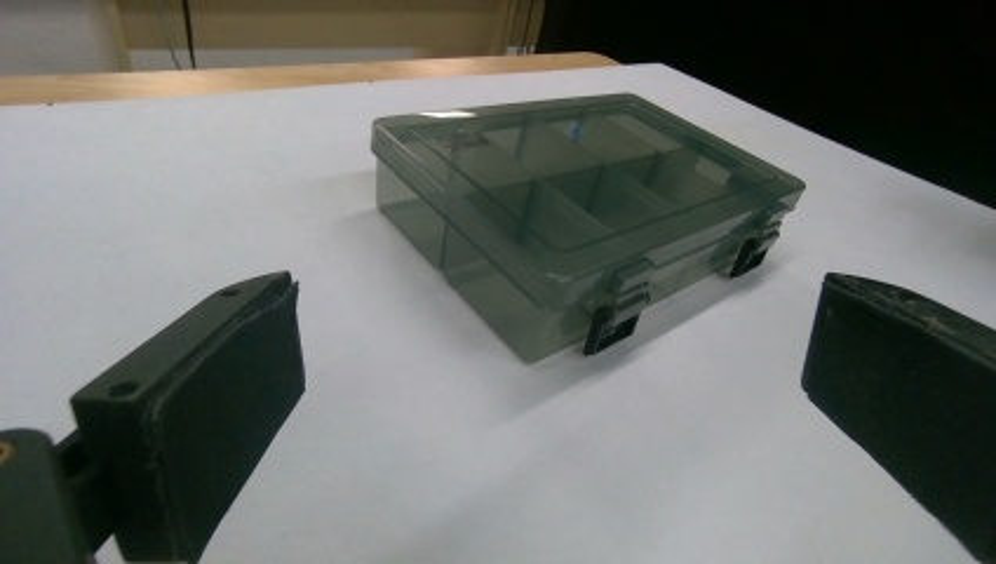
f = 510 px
Question: From this photo, how wide is the box? Reply in plain English.
Answer: 0.203 m wide.

Question: Please tell me the depth of the box as seen from the camera. Reply in plain English.
Answer: The camera is 0.192 m from the box.

